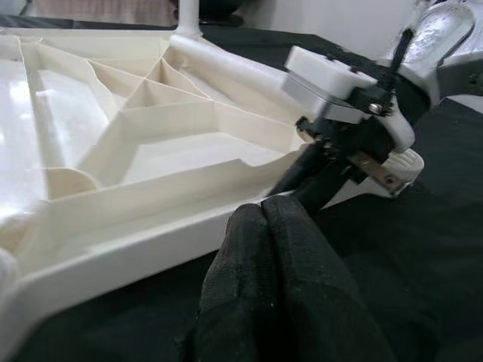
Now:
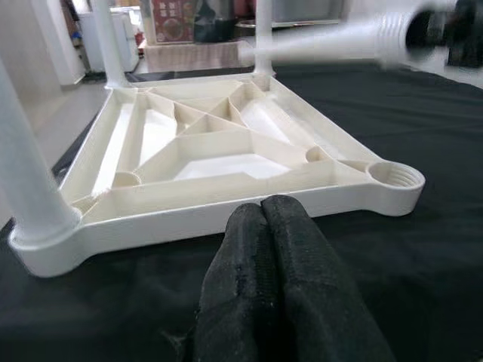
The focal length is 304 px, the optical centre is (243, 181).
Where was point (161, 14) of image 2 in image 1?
out of view
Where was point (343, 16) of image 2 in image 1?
out of view
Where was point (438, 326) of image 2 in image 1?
out of view
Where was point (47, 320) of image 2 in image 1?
out of view
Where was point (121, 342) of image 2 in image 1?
out of view
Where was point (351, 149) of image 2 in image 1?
hidden
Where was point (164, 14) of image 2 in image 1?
out of view
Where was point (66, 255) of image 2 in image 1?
out of view
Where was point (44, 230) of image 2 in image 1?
out of view
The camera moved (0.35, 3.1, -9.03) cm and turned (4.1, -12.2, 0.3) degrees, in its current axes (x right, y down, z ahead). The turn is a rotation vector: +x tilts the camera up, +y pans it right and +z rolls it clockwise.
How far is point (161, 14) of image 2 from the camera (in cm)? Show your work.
Match in image 1: out of view, so can't triangulate
Depth ≈ 127.6 cm
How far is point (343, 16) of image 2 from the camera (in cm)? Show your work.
Match in image 1: out of view, so can't triangulate
Depth ≈ 113.1 cm
